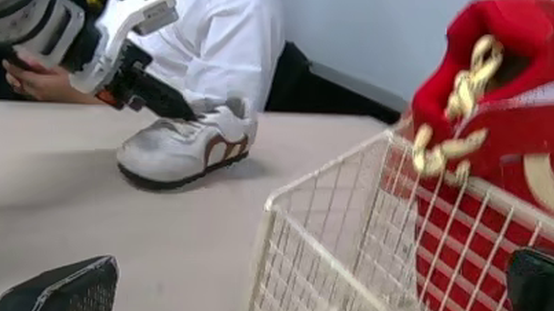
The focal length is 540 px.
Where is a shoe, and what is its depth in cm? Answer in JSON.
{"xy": [171, 154], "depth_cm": 47.4}
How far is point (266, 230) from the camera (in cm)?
24.4
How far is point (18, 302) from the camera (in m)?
0.073
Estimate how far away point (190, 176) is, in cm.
49.0
